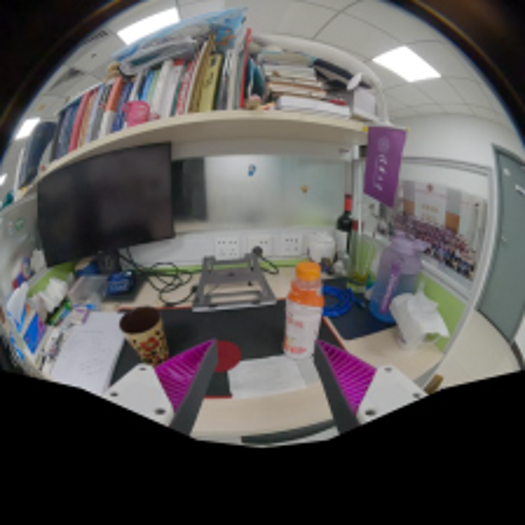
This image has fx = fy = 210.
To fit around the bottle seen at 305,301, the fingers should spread 5.7 centimeters.
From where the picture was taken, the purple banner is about 36.0 centimeters away.
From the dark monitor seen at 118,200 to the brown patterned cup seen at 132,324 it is 39.8 centimeters.
